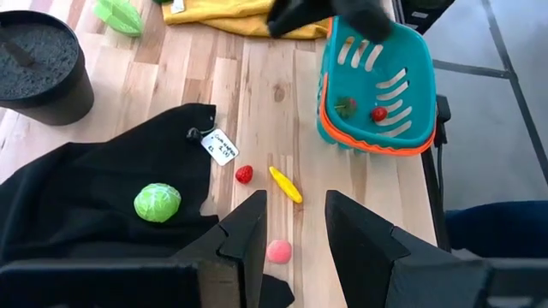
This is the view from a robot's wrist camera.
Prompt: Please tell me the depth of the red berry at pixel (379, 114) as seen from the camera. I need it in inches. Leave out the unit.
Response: 18.4

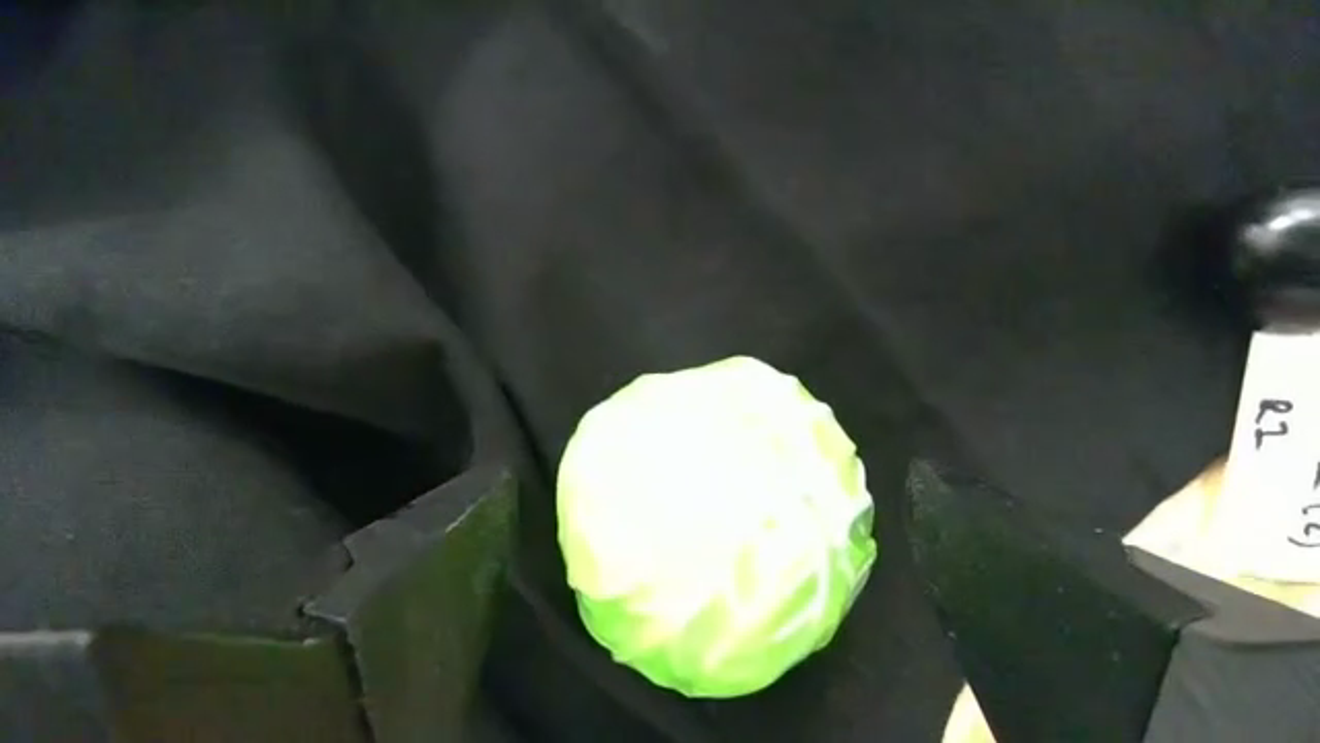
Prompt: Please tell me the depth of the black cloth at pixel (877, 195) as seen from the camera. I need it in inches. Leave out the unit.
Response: 4.5

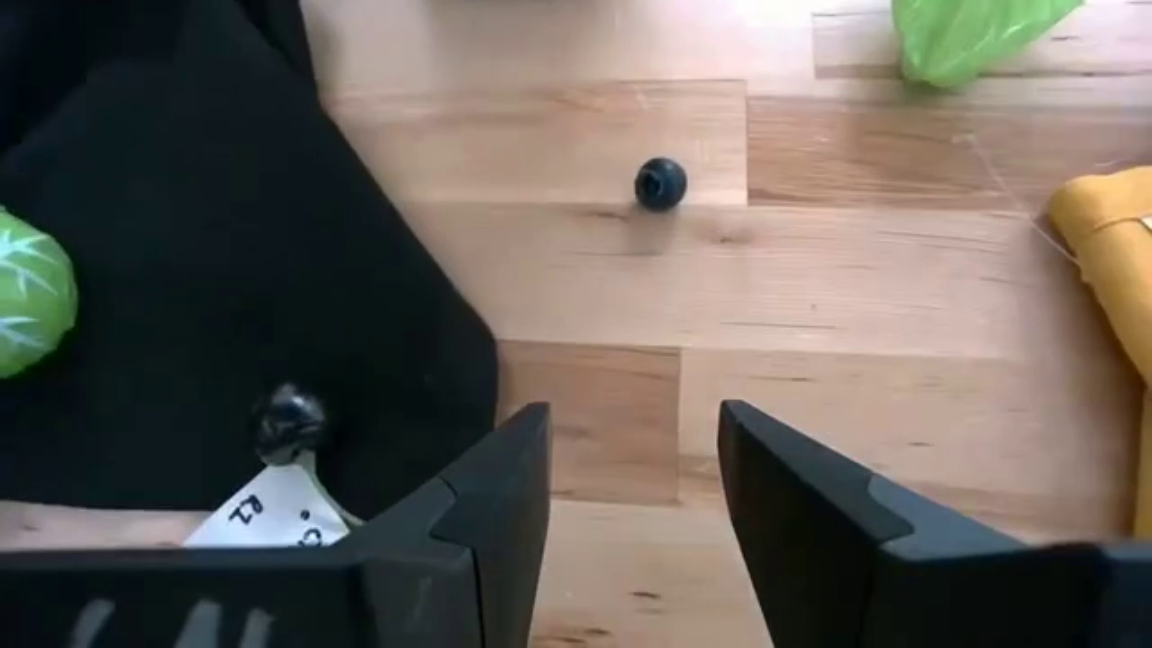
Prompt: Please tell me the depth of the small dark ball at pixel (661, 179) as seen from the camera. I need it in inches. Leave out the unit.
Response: 6.6

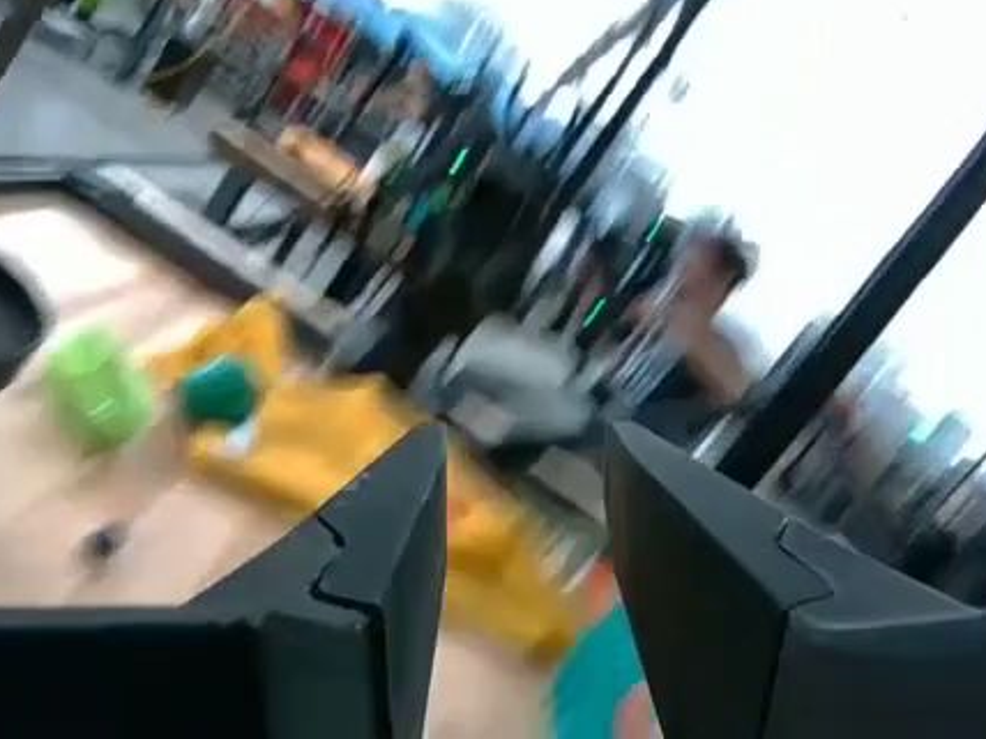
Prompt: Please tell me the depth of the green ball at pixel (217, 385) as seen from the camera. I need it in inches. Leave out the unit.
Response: 19.8

